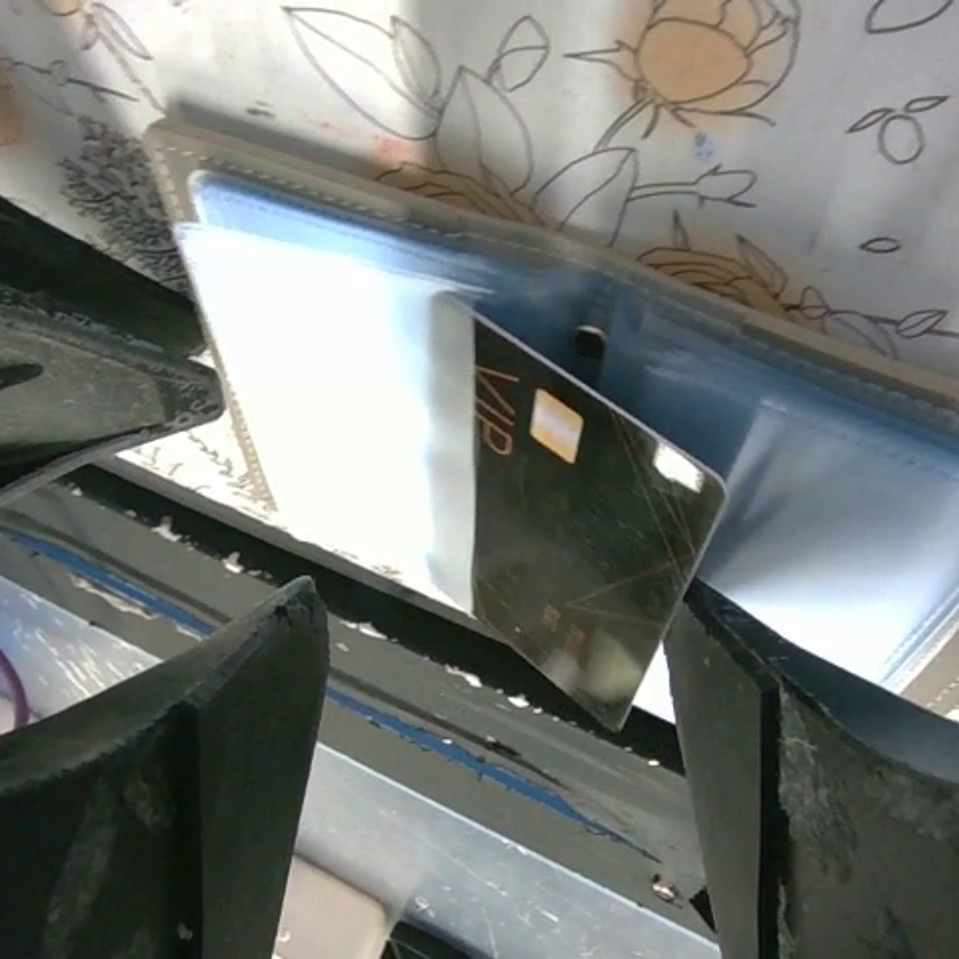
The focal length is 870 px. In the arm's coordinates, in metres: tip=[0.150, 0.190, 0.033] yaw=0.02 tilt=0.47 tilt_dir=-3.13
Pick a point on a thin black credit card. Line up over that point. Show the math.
Thin black credit card: pixel (600, 504)
Going straight down, the gripper lands at: (526, 543)
Offset right in the image ≈ 0.013 m
Offset up in the image ≈ 0.022 m
Image right, in the arm's axes = (cos(yaw), sin(yaw)) = (cos(0.02), sin(0.02)) = (1.000, 0.020)
Image up, in the arm's axes = (-sin(yaw), cos(yaw)) = (-0.020, 1.000)
Move = offset right × image right + offset up × image up = 0.013 × (1.000, 0.020) + 0.022 × (-0.020, 1.000) = (0.013, 0.022) m
New position = tip + move = (0.150, 0.190) + (0.013, 0.022) = (0.163, 0.212) m
Length of the move = √(0.013² + 0.022²) = 0.026 m
Lined up to begin with (within 0.02 m)? 0.026 ≥ 0.02, so no
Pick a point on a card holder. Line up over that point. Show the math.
Card holder: pixel (942, 508)
Going straight down, the gripper lands at: (526, 543)
Offset right in the image ≈ 0.060 m
Offset up in the image ≈ 0.032 m
Image right, in the arm's axes = (cos(yaw), sin(yaw)) = (cos(0.02), sin(0.02)) = (1.000, 0.020)
Image up, in the arm's axes = (-sin(yaw), cos(yaw)) = (-0.020, 1.000)
Move = offset right × image right + offset up × image up = 0.060 × (1.000, 0.020) + 0.032 × (-0.020, 1.000) = (0.059, 0.033) m
New position = tip + move = (0.150, 0.190) + (0.059, 0.033) = (0.209, 0.223) m
Length of the move = √(0.059² + 0.033²) = 0.068 m
Lined up to begin with (within 0.02 m)? 0.068 ≥ 0.02, so no
